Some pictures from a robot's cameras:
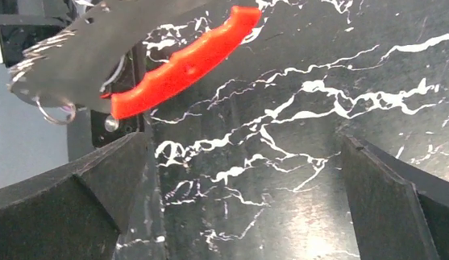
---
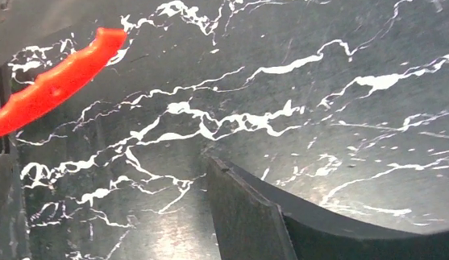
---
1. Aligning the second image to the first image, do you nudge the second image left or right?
right
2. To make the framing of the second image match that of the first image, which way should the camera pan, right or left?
left
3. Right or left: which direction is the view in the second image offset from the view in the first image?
right
